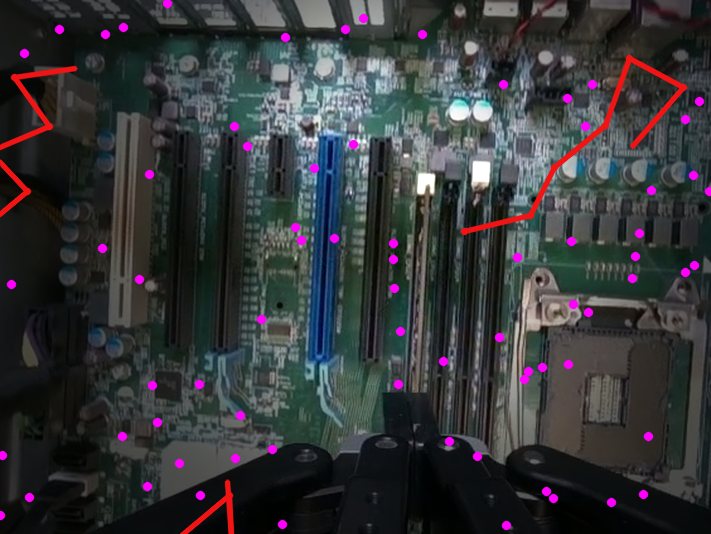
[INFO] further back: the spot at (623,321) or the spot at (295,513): the spot at (623,321)
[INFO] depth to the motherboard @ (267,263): 21.1 cm
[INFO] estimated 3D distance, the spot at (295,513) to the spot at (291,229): 13.0 cm
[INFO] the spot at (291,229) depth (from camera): 21.0 cm
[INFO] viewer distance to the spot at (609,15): 17.6 cm
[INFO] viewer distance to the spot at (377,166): 19.8 cm
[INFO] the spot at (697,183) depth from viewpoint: 19.4 cm
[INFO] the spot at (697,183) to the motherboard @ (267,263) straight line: 17.8 cm
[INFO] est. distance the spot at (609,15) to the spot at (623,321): 11.6 cm
